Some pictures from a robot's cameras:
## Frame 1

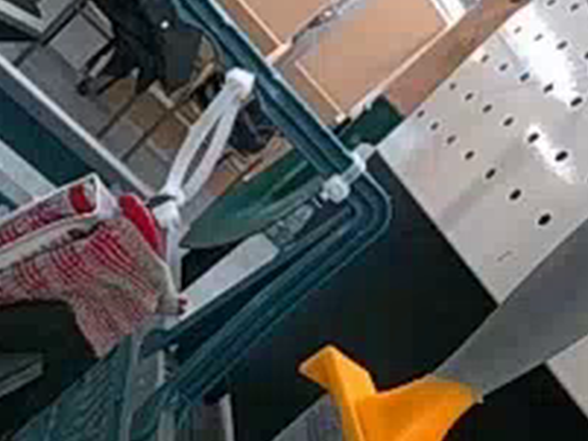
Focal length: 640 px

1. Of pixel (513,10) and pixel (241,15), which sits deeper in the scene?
pixel (241,15)
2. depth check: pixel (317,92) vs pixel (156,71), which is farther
pixel (317,92)
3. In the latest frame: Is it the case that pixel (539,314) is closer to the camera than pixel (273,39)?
yes
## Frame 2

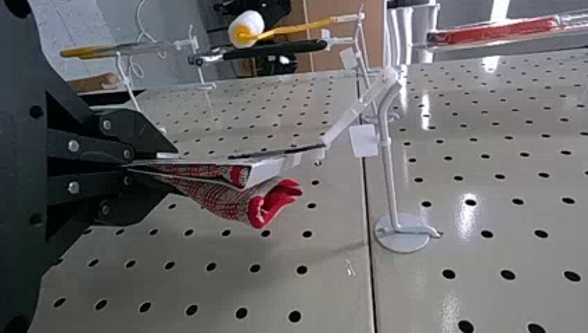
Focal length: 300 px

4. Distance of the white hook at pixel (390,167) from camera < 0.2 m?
yes
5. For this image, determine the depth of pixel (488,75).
0.40 m
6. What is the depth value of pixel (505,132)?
0.28 m
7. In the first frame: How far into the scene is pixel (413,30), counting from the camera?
3.49 m
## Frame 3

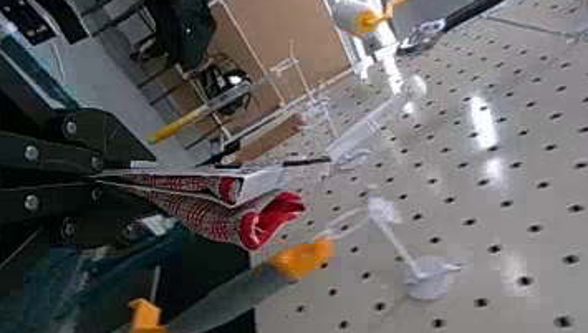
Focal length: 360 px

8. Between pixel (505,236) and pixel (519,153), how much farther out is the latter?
0.05 m
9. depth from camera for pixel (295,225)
0.36 m
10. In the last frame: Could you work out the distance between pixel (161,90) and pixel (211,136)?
0.66 m
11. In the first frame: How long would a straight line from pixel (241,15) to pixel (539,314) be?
3.44 m
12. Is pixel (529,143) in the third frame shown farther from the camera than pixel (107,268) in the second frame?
yes
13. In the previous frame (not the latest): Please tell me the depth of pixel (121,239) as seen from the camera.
0.22 m
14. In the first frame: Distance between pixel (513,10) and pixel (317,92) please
3.34 m
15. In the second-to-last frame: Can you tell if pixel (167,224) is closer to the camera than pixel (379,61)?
yes
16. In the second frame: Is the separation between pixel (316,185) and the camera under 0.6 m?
yes
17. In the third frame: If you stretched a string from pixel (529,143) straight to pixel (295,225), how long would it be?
0.22 m
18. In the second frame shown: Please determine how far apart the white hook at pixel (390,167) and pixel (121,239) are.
0.20 m
